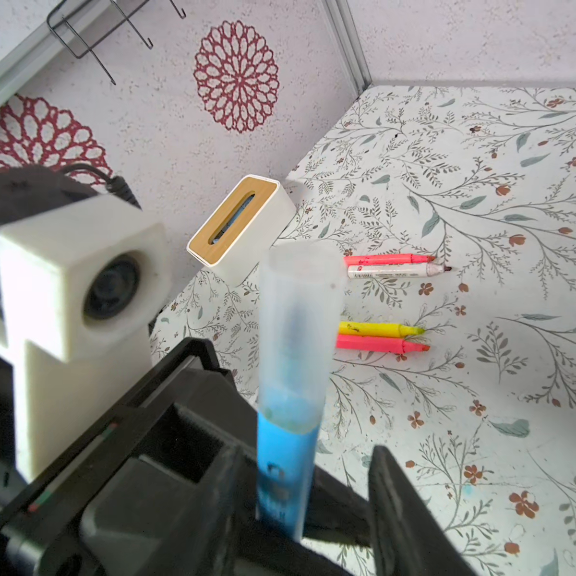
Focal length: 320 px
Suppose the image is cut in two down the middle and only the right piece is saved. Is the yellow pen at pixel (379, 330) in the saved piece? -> yes
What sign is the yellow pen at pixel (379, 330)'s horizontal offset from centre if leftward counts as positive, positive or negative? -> negative
